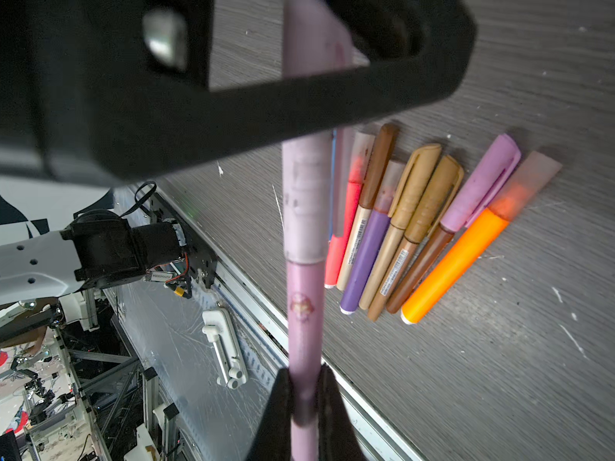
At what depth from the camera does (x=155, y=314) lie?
59.7 centimetres

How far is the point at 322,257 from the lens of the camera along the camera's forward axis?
0.069 metres

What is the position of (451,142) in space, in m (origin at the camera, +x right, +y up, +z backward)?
(0.095, 0.054, -0.172)

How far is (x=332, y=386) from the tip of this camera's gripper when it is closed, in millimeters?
18

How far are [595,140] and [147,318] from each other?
0.787 metres

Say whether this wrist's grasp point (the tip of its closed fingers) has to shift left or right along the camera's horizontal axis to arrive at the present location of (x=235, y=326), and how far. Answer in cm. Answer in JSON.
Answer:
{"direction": "left", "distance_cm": 10.5}

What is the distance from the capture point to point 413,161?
0.576 feet

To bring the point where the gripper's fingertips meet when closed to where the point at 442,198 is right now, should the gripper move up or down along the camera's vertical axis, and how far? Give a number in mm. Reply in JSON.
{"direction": "up", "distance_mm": 71}

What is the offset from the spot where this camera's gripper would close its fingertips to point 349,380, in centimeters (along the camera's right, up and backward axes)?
(4.6, -9.6, -17.5)

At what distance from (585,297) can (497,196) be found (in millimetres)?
69

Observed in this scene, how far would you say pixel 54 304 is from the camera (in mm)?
1034

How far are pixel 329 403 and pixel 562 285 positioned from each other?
162 millimetres

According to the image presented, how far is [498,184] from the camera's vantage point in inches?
6.04

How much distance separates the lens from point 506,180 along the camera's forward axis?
15.3 cm

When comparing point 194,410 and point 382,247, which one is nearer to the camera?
point 382,247

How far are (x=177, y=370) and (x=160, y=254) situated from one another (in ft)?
1.095

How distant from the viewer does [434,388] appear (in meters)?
0.212

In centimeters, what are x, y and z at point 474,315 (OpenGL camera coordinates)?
(11.8, -5.6, -18.2)

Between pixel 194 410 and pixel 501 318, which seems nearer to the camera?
pixel 501 318

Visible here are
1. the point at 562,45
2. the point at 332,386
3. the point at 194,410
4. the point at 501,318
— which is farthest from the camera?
the point at 194,410

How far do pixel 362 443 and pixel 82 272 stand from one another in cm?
36.5

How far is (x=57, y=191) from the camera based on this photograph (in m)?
0.545

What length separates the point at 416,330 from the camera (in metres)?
0.212

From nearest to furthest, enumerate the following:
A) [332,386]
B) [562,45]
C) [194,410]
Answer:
1. [332,386]
2. [562,45]
3. [194,410]

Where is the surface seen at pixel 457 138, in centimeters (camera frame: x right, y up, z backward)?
(9.8, 5.6, -16.9)

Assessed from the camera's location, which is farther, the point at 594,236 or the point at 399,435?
the point at 399,435

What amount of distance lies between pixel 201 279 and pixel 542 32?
0.425 metres
